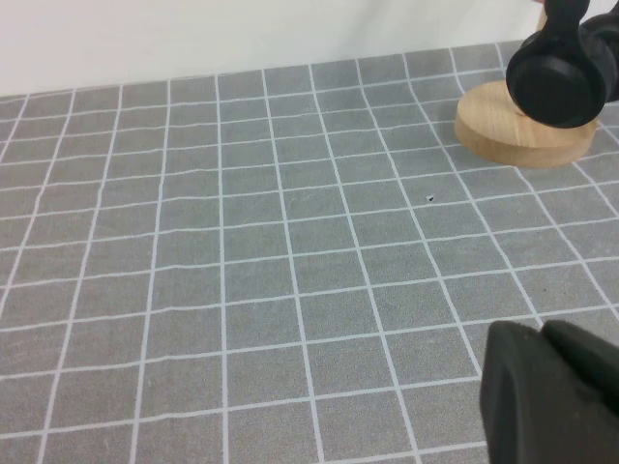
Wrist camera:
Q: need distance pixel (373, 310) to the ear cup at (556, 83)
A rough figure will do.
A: About 9 inches
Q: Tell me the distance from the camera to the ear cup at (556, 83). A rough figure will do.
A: About 18 inches
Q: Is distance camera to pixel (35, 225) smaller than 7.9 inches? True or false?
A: False
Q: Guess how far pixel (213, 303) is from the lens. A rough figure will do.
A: About 16 inches
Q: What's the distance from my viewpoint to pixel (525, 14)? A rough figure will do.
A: About 25 inches
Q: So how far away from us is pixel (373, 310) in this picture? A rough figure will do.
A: About 16 inches
